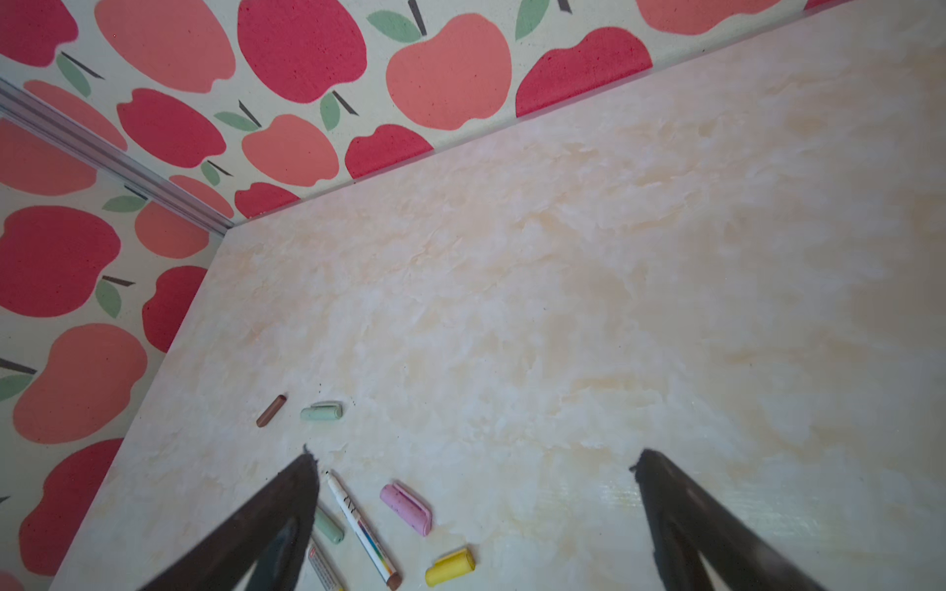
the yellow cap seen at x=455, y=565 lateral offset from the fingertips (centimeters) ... 1.6 left
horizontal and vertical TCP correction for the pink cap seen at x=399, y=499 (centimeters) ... 7.1 left, 22.0 down
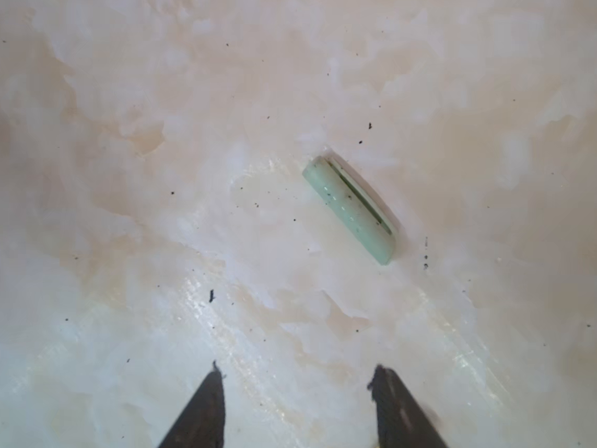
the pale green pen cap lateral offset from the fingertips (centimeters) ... 2.4 right
